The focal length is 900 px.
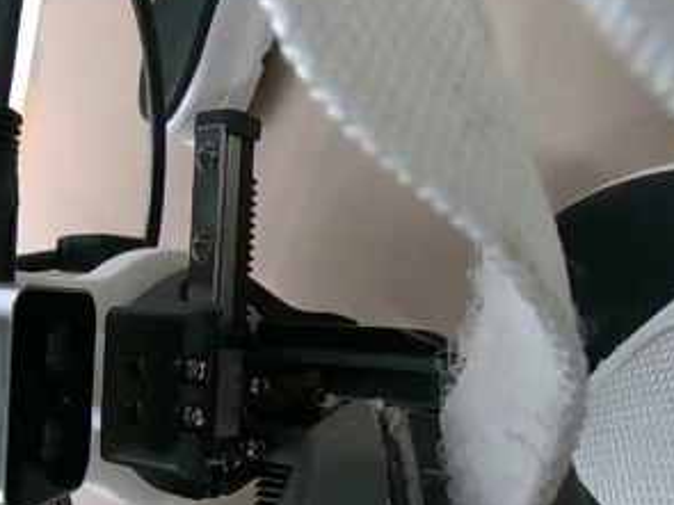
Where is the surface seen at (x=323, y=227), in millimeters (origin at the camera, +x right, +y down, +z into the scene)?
(-5, -8, 324)

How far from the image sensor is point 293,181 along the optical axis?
1.145 feet

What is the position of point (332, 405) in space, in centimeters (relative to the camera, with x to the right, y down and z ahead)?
(-0.1, 3.4, 19.6)

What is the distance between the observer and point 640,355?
14.2 centimetres

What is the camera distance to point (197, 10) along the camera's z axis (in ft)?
1.153

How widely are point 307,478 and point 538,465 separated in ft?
0.062

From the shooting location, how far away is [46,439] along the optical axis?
0.170 m

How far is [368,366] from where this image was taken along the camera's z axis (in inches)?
7.53

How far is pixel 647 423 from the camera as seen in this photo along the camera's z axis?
0.137 m

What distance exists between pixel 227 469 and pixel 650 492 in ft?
0.311

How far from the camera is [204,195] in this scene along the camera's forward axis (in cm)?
19.6

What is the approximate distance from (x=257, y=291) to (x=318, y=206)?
0.396 ft

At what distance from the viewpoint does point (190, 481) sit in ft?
0.630

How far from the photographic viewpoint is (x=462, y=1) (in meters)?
0.068

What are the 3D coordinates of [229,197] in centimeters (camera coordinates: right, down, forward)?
(-2.3, -1.1, 19.6)
